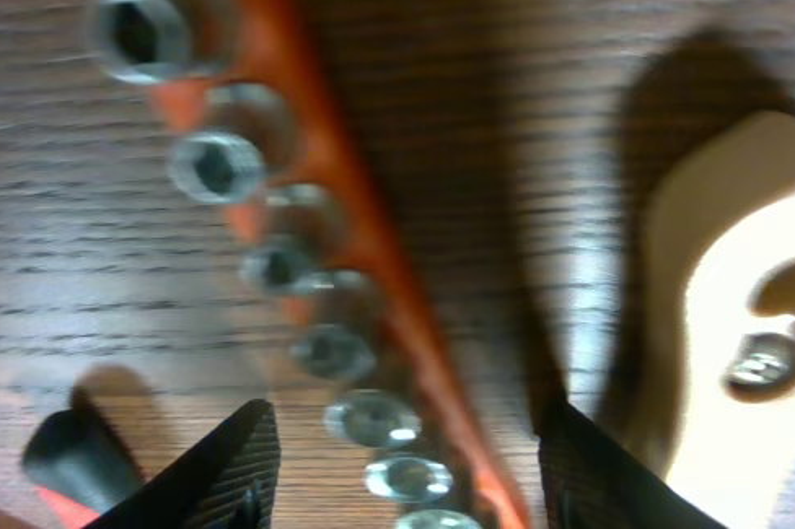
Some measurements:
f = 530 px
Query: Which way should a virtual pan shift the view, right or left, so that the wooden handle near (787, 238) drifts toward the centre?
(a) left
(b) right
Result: b
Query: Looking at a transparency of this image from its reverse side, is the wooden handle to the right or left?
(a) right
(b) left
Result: b
